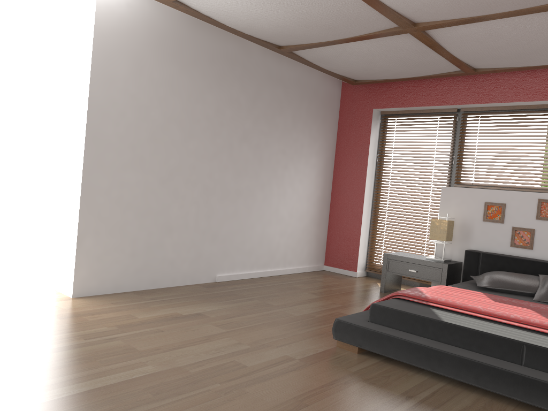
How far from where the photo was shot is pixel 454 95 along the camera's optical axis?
5.21m

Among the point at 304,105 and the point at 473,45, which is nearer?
the point at 473,45

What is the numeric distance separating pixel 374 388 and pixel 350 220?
143 inches

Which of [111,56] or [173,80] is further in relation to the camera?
[173,80]

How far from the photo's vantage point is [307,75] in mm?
5644

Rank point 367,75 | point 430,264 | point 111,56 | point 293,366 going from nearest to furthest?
point 293,366, point 111,56, point 430,264, point 367,75

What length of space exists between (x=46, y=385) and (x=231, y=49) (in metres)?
3.52

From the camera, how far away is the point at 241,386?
2362mm

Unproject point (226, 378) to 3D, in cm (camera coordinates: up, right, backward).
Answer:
(-89, -25, -244)

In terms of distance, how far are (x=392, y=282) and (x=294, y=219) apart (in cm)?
135

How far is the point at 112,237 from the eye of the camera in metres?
3.92

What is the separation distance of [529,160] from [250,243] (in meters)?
3.02

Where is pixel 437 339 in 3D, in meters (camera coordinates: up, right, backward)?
(-0.79, 0.97, -2.81)

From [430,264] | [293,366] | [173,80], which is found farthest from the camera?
[430,264]

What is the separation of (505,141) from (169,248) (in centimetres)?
367

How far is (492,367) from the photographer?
247 centimetres

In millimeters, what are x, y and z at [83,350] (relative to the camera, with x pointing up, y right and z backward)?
(-806, -1062, -2642)

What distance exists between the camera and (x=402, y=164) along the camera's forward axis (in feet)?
19.2

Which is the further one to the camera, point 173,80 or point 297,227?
point 297,227

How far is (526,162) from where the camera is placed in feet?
16.0

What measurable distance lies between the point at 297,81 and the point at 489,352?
3777 mm

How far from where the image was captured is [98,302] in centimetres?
366

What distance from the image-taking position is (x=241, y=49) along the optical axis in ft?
15.8
